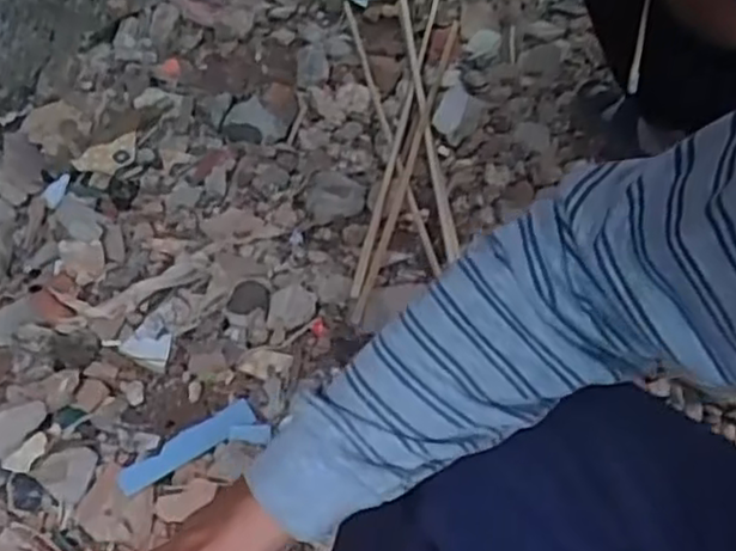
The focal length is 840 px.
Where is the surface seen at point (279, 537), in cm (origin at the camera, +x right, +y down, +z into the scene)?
(-4.5, 13.3, 42.6)

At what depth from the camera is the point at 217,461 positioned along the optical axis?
1.10m

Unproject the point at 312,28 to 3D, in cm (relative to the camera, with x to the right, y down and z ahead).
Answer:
(-12.7, -57.0, 191.6)

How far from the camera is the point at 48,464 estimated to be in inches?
43.72

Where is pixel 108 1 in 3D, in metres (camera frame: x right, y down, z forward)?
(-0.606, -0.641, 1.905)

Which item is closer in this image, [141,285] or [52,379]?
[52,379]

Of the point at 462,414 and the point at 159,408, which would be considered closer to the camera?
the point at 462,414

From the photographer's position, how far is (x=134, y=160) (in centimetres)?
156.1

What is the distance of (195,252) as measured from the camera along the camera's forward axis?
136.2 cm

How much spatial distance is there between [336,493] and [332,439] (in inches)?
1.16

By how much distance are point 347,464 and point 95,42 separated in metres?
1.73

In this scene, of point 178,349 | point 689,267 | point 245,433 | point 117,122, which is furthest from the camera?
point 117,122

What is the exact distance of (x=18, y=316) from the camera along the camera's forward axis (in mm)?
1270

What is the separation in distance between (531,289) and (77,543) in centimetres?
85.2

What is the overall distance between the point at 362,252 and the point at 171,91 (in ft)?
2.08

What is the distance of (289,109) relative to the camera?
1.63 metres

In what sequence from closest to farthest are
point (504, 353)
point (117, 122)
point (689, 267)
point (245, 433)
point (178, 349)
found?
point (689, 267) < point (504, 353) < point (245, 433) < point (178, 349) < point (117, 122)

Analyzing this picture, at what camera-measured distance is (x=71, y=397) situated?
118.9cm

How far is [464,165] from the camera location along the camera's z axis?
152.7 cm

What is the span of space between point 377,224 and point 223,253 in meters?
0.27

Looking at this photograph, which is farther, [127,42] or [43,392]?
[127,42]

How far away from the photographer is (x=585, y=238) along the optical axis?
40.9 centimetres

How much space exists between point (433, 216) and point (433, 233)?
0.126 feet
